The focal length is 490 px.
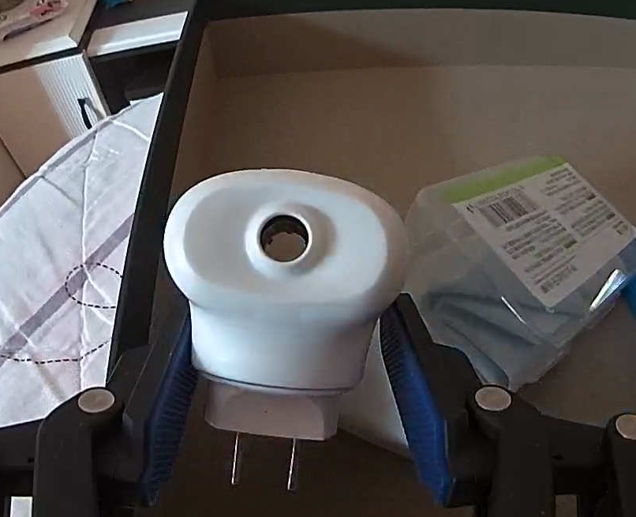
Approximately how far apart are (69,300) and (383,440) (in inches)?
5.25

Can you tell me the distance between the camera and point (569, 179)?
15.7 centimetres

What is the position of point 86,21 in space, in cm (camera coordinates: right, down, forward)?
(-48.0, -47.7, 83.4)

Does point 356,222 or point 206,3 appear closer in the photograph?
point 356,222

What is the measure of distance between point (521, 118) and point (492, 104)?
0.65 inches

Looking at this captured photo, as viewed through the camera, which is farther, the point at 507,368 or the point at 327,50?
the point at 327,50

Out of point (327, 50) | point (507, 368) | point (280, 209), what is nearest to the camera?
point (280, 209)

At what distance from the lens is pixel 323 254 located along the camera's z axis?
85 millimetres

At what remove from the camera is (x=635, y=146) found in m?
0.214

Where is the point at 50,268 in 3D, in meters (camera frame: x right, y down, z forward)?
(-0.116, 0.008, 0.190)

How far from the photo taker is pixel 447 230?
0.130m

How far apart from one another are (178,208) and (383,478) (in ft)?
0.353

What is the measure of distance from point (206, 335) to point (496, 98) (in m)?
0.207

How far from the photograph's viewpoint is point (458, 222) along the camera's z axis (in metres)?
0.130

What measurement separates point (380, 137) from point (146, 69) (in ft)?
2.858

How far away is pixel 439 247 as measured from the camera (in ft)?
0.431

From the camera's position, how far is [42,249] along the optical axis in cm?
19.5

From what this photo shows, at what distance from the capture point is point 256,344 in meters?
0.087

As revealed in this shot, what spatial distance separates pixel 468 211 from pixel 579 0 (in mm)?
179

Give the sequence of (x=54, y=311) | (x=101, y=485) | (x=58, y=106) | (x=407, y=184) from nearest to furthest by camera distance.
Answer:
(x=101, y=485) → (x=54, y=311) → (x=407, y=184) → (x=58, y=106)

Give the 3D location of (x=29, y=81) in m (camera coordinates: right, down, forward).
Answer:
(-0.595, -0.346, 0.825)

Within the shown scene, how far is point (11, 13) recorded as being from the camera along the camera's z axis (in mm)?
847

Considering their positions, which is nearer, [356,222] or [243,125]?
[356,222]
